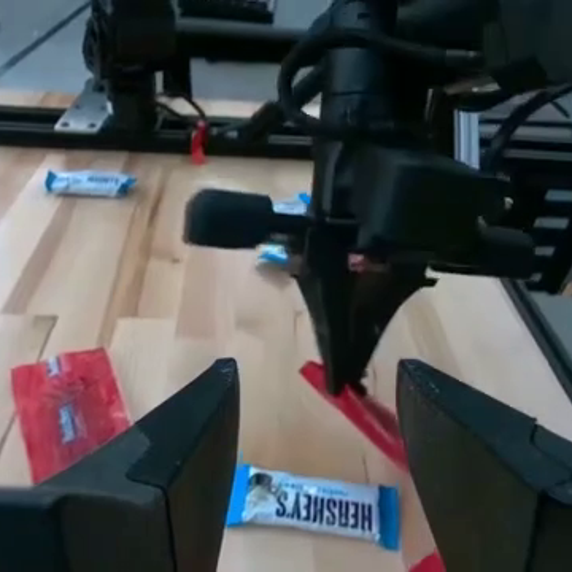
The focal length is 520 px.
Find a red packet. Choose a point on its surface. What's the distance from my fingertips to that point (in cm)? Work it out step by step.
Where the fingertips would meet: at (320, 380), depth ≈ 11.0 cm
Red packet: at (72, 412), depth ≈ 31.0 cm
Ahead = object depth - fingertip depth = 31.0 - 11.0 = 20.0 cm
Right of the fingertips ≈ -13.1 cm
Down from the fingertips ≈ 5.4 cm
Distance = sqrt(ahead^2 + right^2 + down^2) = sqrt(20.0^2 + (-13.1)^2 + 5.4^2) = 24.5 cm
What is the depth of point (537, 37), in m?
0.194
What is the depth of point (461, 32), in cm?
21.3
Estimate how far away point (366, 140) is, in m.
0.251
